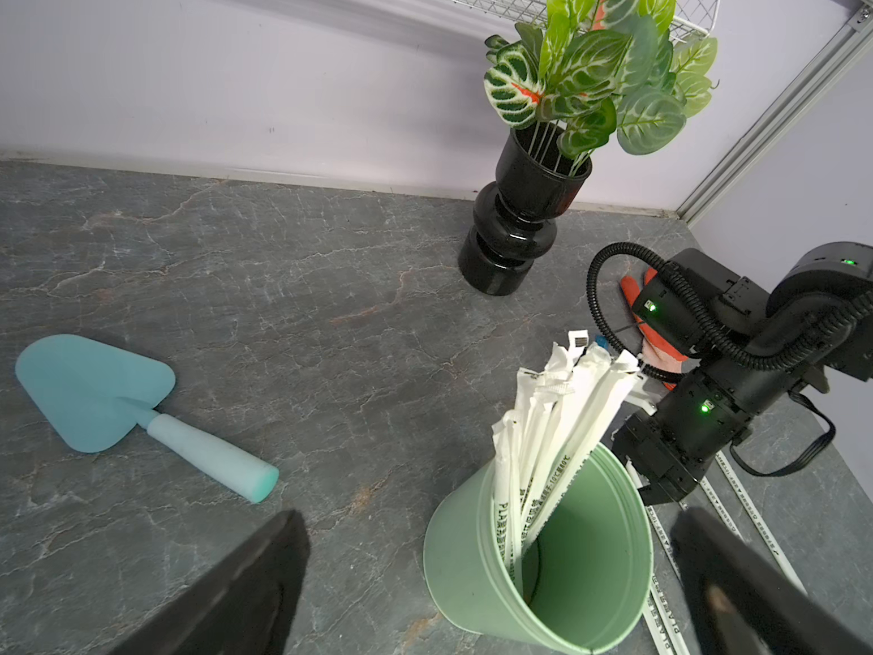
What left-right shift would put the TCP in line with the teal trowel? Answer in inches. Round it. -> 12 in left
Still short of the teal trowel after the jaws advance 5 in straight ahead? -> Yes
